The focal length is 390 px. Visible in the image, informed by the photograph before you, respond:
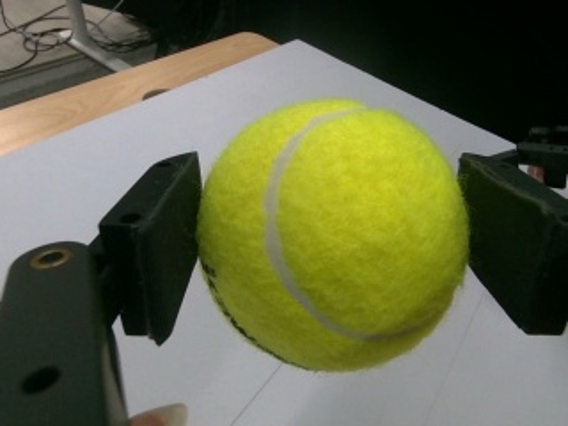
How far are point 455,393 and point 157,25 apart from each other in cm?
213.4

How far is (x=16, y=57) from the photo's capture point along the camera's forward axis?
71.50 inches

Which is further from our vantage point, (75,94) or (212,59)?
(212,59)

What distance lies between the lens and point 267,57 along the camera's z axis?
55.6 cm

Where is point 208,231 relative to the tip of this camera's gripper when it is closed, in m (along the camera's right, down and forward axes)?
(-0.029, 0.009, -0.011)

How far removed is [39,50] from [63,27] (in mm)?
266

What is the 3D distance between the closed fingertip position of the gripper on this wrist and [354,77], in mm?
490

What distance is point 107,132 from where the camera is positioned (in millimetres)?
391

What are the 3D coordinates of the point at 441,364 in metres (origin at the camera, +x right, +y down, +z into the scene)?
(0.110, 0.106, 0.263)

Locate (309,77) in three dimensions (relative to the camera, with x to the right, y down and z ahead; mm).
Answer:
(36, -187, 530)

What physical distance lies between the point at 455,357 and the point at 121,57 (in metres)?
2.070

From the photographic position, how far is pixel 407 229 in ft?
0.258

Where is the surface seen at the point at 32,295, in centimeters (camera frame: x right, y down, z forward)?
(-4.1, 1.4, 6.5)

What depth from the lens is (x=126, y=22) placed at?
219.9 cm

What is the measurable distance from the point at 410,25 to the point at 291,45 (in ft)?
2.151

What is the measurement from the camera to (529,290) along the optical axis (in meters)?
0.079

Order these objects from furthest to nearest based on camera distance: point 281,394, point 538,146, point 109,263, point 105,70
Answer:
point 105,70
point 538,146
point 281,394
point 109,263

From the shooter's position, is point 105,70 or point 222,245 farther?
point 105,70

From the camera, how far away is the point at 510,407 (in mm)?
248

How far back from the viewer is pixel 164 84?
51.0cm

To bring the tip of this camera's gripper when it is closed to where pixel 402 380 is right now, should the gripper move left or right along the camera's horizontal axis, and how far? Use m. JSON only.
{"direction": "right", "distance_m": 0.069}

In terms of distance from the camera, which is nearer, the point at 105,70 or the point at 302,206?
the point at 302,206

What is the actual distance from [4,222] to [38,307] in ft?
0.961

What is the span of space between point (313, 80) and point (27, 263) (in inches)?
19.70

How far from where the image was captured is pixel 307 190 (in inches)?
3.11

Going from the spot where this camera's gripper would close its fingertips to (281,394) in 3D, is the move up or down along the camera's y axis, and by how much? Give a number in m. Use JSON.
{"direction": "down", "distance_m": 0.116}

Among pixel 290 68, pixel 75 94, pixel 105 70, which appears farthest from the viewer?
pixel 105 70
